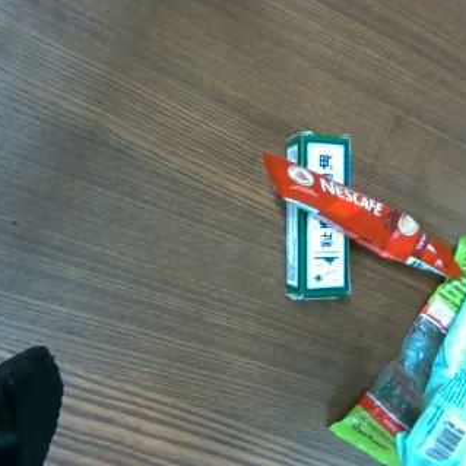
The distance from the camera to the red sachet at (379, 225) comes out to 28.4 centimetres.
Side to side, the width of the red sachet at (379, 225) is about 2.6 centimetres.
